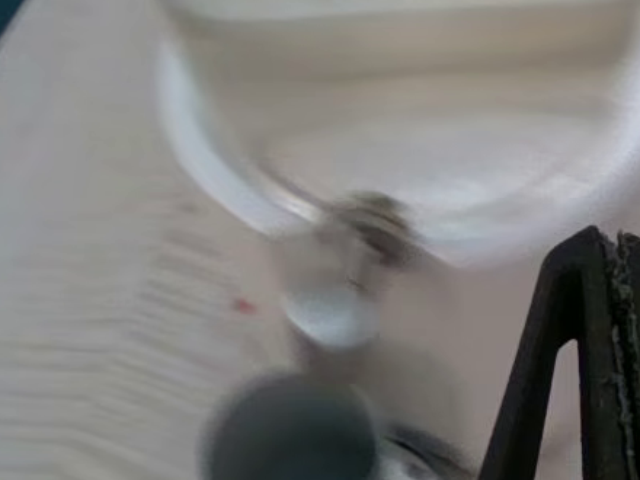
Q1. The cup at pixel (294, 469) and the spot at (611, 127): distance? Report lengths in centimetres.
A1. 19.8 centimetres

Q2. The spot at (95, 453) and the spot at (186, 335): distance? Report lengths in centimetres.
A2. 8.7 centimetres

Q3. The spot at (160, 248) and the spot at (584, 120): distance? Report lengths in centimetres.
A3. 36.5 centimetres

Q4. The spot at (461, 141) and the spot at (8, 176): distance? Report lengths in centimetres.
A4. 44.6 centimetres

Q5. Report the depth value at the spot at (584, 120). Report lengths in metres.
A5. 0.348 metres

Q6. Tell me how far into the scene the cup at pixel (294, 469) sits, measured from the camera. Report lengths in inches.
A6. 16.3 inches

